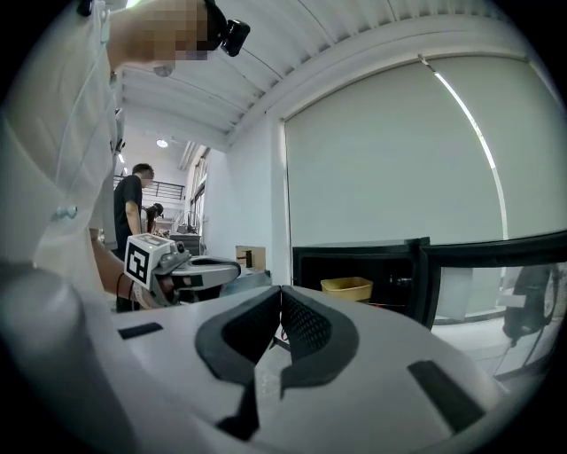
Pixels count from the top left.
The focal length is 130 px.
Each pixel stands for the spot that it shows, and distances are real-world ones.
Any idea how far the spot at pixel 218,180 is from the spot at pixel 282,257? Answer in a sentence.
Going straight from the spot at pixel 218,180 to the spot at pixel 282,257 covers 197.8 centimetres.
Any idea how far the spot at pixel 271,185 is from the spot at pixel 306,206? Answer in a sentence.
Going straight from the spot at pixel 271,185 to the spot at pixel 306,206 covers 39.0 centimetres.
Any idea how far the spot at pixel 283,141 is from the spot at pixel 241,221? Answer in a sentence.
Going straight from the spot at pixel 283,141 to the spot at pixel 241,221 covers 110.6 centimetres.
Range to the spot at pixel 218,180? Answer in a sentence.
In this image, the depth of the spot at pixel 218,180 is roughly 231.7 centimetres.
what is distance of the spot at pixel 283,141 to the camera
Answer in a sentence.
The estimated depth of the spot at pixel 283,141 from the camera is 147.8 centimetres.
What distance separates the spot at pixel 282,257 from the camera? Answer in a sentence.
Relative to the camera, the spot at pixel 282,257 sits at a depth of 125.4 centimetres.
